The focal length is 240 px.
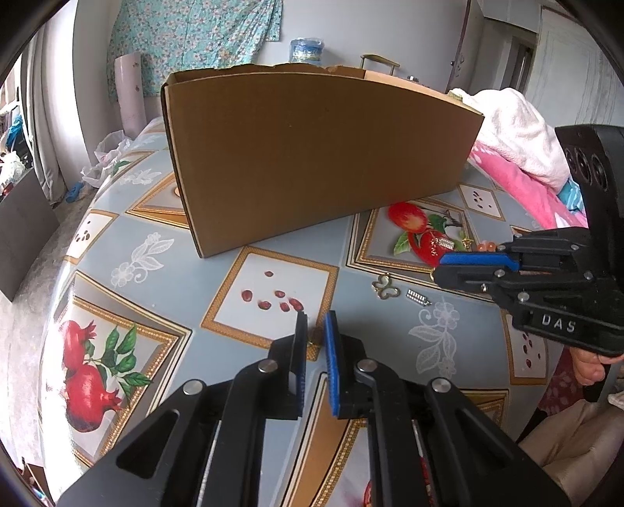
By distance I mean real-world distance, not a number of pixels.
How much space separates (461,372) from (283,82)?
0.181 meters

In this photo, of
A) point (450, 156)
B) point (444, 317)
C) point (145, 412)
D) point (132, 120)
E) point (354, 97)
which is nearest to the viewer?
point (145, 412)

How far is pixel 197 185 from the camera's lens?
0.107 metres

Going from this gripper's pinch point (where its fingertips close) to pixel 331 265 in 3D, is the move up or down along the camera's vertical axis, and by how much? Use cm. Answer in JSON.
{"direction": "up", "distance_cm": 3.3}

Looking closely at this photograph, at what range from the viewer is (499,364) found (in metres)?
0.113

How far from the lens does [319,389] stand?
10.3 centimetres

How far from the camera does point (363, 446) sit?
8.5cm

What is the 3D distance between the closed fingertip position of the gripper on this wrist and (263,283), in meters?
0.037

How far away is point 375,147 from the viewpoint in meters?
0.144

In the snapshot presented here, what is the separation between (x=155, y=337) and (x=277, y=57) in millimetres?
1989

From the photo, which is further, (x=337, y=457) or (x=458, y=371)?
(x=458, y=371)

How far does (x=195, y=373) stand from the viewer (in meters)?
0.100

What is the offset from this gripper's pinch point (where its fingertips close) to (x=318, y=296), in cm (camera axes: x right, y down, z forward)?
(0.4, -1.5, 0.8)

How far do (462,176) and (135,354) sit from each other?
15.84 inches

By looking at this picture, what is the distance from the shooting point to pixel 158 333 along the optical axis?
0.110 metres

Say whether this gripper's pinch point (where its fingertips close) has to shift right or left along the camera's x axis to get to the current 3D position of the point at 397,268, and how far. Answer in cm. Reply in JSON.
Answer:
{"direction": "right", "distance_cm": 6.0}

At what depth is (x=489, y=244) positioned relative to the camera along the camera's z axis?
0.183 metres

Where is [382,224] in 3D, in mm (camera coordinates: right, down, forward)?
(59, -32, 190)

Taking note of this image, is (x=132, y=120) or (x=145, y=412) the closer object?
(x=145, y=412)

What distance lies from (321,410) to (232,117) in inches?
5.53

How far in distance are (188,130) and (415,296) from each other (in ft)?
0.519

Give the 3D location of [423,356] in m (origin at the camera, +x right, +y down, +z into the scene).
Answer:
(0.063, 0.053, 0.118)

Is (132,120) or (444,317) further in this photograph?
(132,120)

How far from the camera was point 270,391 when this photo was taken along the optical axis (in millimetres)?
70

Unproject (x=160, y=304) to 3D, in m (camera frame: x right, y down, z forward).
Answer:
(-0.090, 0.025, 0.121)

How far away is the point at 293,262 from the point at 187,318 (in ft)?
0.244

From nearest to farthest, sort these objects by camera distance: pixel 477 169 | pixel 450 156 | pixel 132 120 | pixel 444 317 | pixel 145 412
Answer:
pixel 145 412 < pixel 444 317 < pixel 450 156 < pixel 477 169 < pixel 132 120
